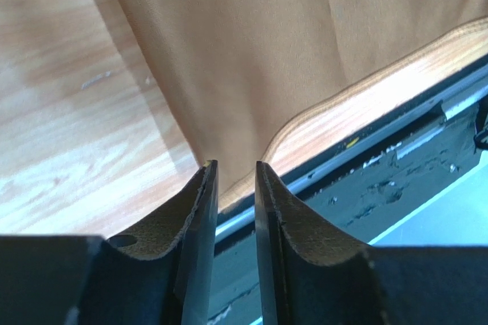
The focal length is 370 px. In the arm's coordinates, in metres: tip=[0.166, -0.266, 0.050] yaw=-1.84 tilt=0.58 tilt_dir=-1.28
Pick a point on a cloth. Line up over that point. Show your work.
Cloth: at (280, 3)
Where the gripper would land: (194, 119)
Error right in the image ≈ 0.045 m
Error up in the image ≈ 0.050 m
Image right, in the arm's axes = (cos(yaw), sin(yaw)) = (cos(-1.84), sin(-1.84)) = (-0.266, -0.964)
Image up, in the arm's axes = (-sin(yaw), cos(yaw)) = (0.964, -0.266)
Move = error right × image right + error up × image up = 0.045 × (-0.266, -0.964) + 0.050 × (0.964, -0.266) = (0.036, -0.057) m
New position = tip + move = (0.166, -0.266) + (0.036, -0.057) = (0.202, -0.323) m
Length of the move = √(0.036² + (-0.057)²) = 0.067 m
Lined up before moving (within 0.02 m)? 0.067 ≥ 0.02, so no
